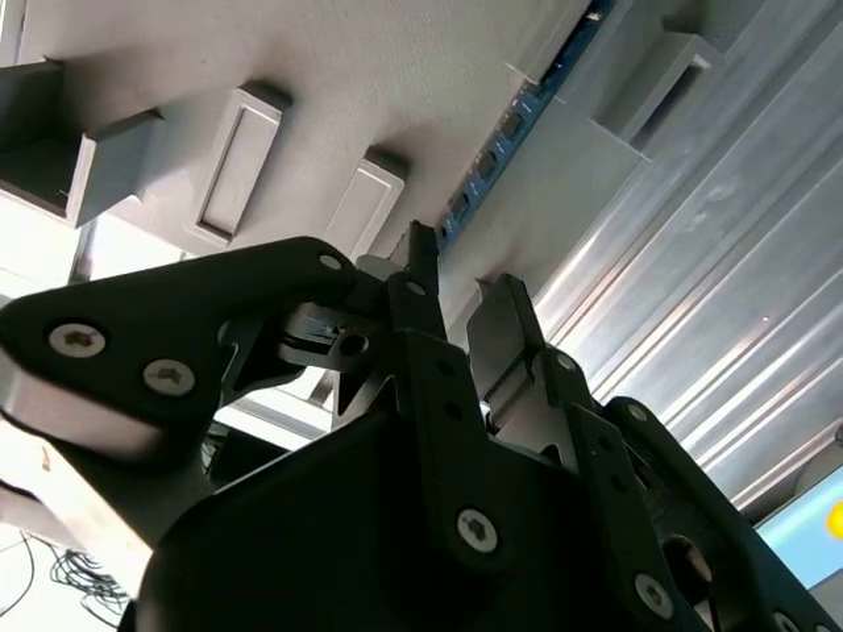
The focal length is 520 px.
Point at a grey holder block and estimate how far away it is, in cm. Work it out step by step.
Location: (250, 121)
Edges: (203, 237), (265, 86)
Span in the image = √((265 − 203)² + (237 − 86)²) = 163 px
Actual span ≈ 6.0 cm
Depth = focal length × actual span ÷ span in the image = 520 × 6.0 ÷ 163 = 19.1 cm
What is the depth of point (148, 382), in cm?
6.9
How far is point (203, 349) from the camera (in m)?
0.078
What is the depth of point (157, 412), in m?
0.066
